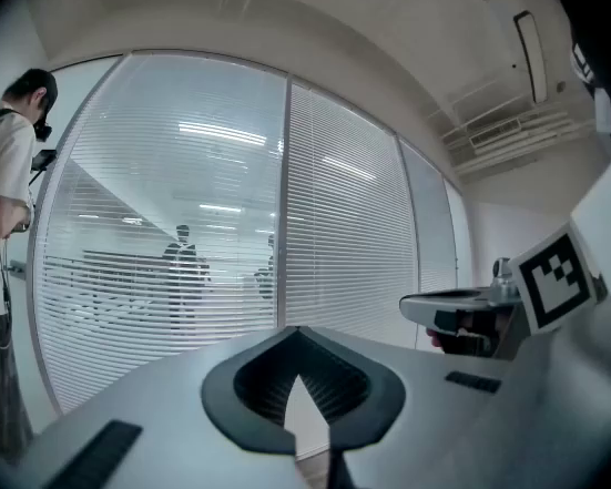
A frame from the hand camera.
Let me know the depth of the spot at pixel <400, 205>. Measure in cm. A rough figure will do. 113 centimetres
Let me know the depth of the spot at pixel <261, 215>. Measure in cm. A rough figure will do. 66 centimetres
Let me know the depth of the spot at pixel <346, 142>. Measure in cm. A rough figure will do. 97 centimetres
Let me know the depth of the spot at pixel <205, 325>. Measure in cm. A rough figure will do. 50 centimetres
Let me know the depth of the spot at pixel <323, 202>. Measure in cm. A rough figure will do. 81 centimetres
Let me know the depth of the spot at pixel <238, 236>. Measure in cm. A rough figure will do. 61 centimetres
